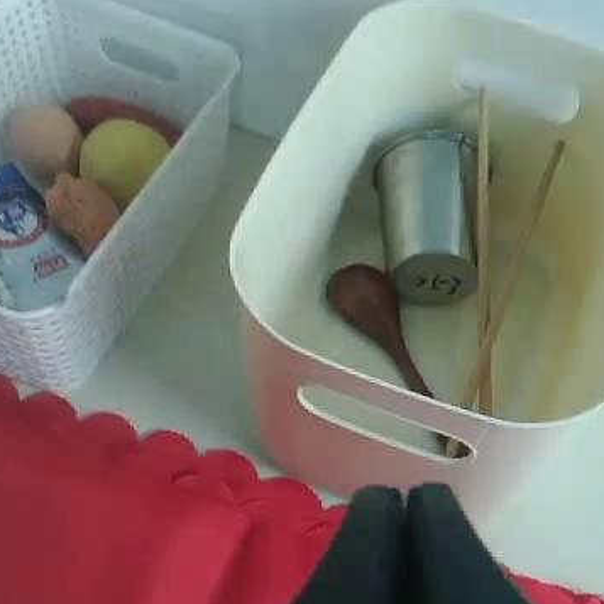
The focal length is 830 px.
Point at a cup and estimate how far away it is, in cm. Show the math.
Position in the image: (425, 215)
Opposite edges: (421, 131), (429, 305)
Size in pixels = √((429 − 421)² + (305 − 131)²) = 174 px
Actual size ≈ 10.5 cm
Depth = focal length × actual size / size in pixels = 830 × 10.5 / 174 = 50.1 cm
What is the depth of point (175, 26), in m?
0.504
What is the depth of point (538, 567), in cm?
43.7
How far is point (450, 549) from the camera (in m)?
0.096
